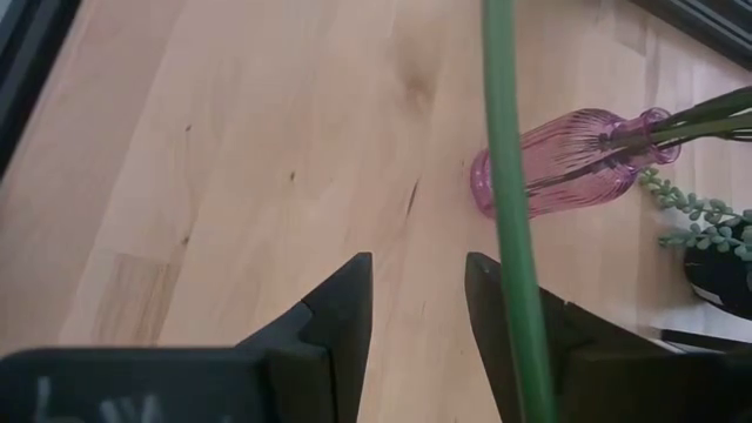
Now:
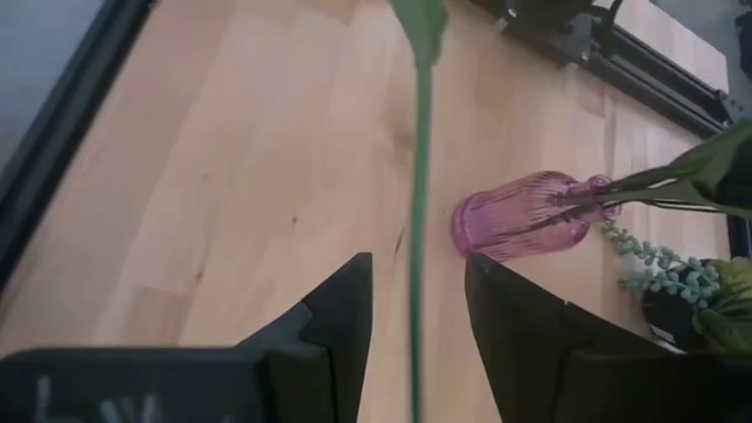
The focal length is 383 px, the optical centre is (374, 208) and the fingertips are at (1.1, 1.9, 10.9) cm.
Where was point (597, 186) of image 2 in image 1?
[652, 122]
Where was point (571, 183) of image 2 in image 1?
[617, 122]
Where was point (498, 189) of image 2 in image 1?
[526, 135]
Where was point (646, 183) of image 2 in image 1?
[726, 110]
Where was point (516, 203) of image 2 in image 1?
[548, 149]
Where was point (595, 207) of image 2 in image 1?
[648, 148]
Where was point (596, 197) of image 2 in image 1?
[650, 136]
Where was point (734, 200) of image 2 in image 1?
out of view
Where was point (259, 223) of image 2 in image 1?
[251, 181]
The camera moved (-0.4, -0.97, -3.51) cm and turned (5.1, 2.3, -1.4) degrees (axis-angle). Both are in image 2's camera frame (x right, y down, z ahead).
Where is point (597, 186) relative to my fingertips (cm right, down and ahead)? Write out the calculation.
In image 1: (652, 122)
Lens distortion: small
Without the rotation = (652, 122) rotated by (-5.1, -2.3, 1.4) degrees = (627, 165)
Shift in x = 627 - 597 = 30 px
Pixels from centre = 627 - 374 = 253 px
Depth = (focal length · move right - pixels from centre · move ahead) / shift = (383 · (-0.4) - 253 · (-3.51)) / 30 = (-153.2 - (-888.03)) / 30 = 734.83 / 30 = 24.5 cm
Right of the camera = (x - centre x) · depth / focal length = (597 - 374) · 24.5 / 383 = 14.3 cm
Down from the camera = (y - centre y) · depth / focal length = (186 - 208) · 24.5 / 383 = -1.4 cm
Offset = (right, down, depth) - fingertips = (14.3, -1.4, 24.5) - (1.1, 1.9, 10.9) = (13.2, -3.3, 13.6) cm
Between the fingers? no
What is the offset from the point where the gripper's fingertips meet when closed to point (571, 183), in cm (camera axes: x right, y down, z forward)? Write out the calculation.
In image 1: (617, 122)
Lens distortion: small
Without the rotation = (617, 122) rotated by (-5.1, -2.3, 1.4) degrees = (594, 164)
Shift in x = 594 - 571 = 23 px
Pixels from centre = 594 - 374 = 220 px
Depth = (focal length · move right - pixels from centre · move ahead) / shift = (383 · (-0.4) - 220 · (-3.51)) / 23 = (-153.2 - (-772.2)) / 23 = 619 / 23 = 26.9 cm
Right of the camera = (x - centre x) · depth / focal length = (571 - 374) · 26.9 / 383 = 13.8 cm
Down from the camera = (y - centre y) · depth / focal length = (183 - 208) · 26.9 / 383 = -1.8 cm
Offset = (right, down, depth) - fingertips = (13.8, -1.8, 26.9) - (1.1, 1.9, 10.9) = (12.7, -3.7, 16.0) cm
Between the fingers? no
